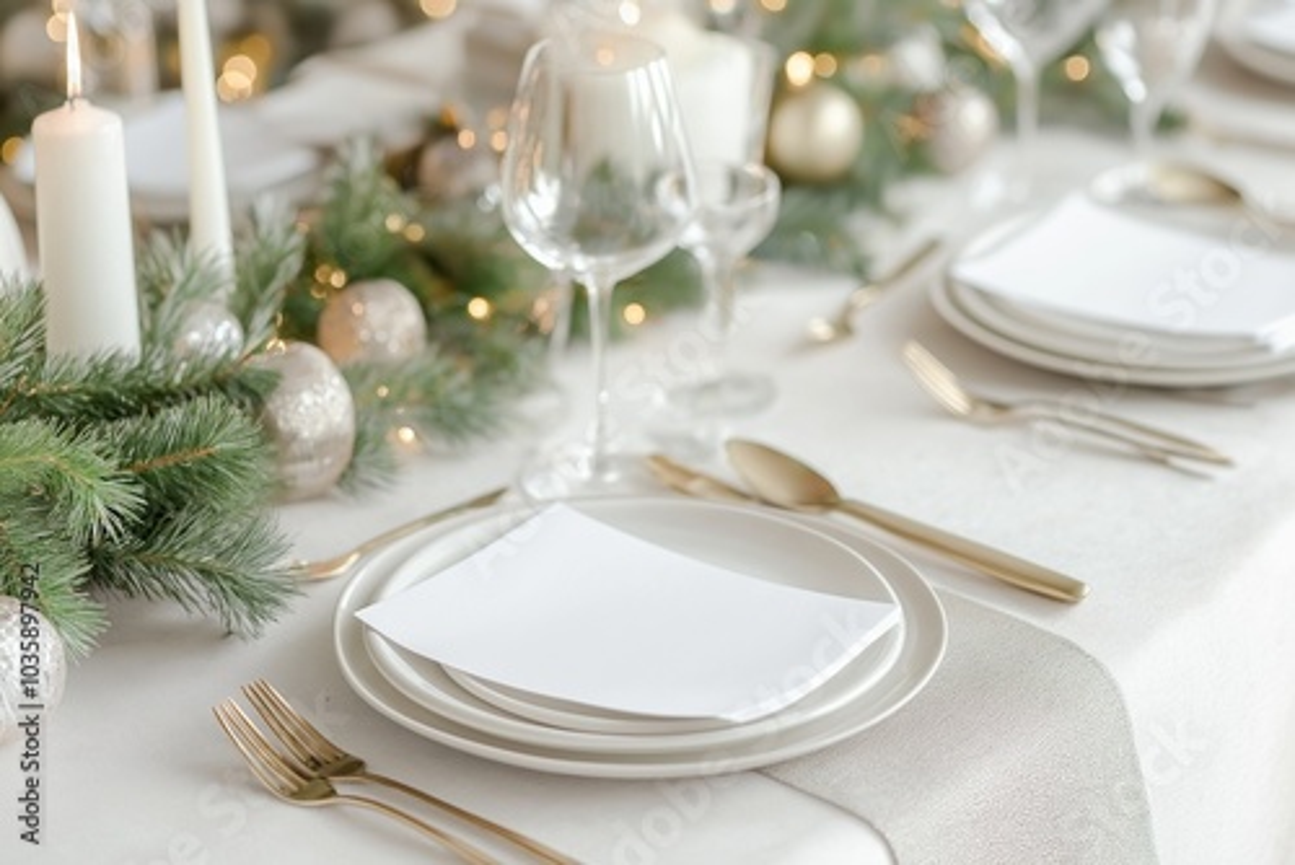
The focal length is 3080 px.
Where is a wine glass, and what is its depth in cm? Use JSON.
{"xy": [594, 203], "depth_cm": 146.2}
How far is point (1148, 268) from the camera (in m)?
1.74
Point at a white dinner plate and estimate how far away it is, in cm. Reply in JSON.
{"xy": [646, 762], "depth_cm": 123.8}
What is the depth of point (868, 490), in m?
1.52
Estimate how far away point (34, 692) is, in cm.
126.3
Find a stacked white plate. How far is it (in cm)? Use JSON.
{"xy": [635, 731], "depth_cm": 125.6}
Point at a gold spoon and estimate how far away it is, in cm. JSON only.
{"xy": [822, 495], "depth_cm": 149.3}
